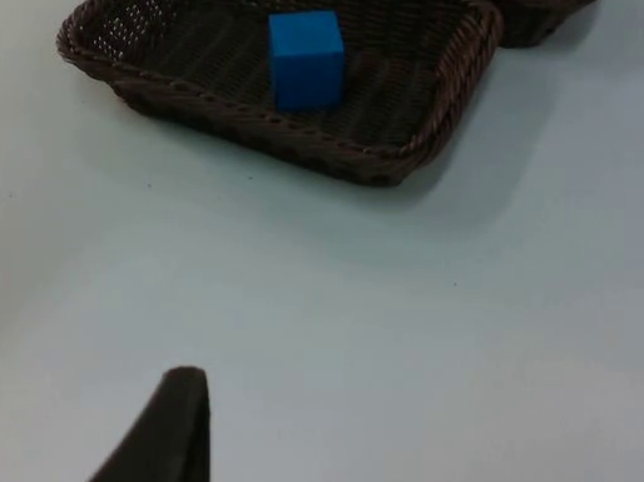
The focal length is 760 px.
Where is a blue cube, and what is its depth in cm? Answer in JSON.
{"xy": [308, 60], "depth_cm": 53.6}
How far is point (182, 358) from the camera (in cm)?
44.7
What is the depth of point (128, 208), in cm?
52.8
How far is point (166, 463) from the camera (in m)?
0.09
